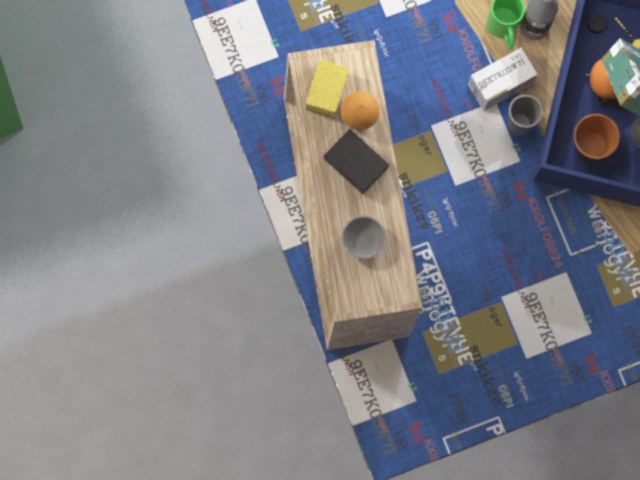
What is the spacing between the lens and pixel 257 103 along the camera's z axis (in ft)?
16.529

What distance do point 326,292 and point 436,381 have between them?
0.900 ft

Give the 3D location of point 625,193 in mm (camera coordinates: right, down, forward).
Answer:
(593, -90, 4948)

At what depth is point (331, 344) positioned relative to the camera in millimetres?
4884

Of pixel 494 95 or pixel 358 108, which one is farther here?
pixel 494 95

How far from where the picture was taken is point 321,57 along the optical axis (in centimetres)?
472.0

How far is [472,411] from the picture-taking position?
16.183 ft

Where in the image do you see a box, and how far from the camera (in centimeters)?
(356, 161), 464.9 centimeters

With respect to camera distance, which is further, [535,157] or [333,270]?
[535,157]

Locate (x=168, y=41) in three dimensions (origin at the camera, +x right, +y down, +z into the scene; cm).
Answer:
(-35.0, -45.9, 590.0)

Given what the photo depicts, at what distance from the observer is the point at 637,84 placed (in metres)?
4.784

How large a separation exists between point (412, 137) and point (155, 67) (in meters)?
1.038

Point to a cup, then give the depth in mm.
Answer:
[524,114], 5048 mm

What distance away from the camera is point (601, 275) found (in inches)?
196.67

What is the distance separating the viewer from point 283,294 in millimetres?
5793

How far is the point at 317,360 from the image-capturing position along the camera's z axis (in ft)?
18.916

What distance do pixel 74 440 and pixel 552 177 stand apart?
1371 mm

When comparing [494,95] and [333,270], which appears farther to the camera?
[494,95]

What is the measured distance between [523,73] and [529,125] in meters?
0.117
